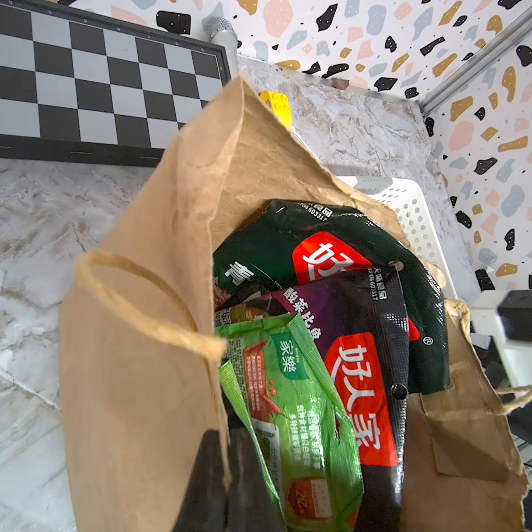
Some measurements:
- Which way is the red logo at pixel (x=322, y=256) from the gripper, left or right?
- Pretty sure it's right.
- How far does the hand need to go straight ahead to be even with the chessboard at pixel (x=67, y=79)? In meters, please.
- About 0.340 m.
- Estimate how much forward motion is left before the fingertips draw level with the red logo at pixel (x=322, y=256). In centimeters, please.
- Around 13.4 cm to go.
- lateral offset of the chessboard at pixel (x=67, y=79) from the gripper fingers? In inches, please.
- 7.4 in to the left, roughly.
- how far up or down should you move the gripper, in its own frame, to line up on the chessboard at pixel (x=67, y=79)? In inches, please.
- It's 4.8 in up.
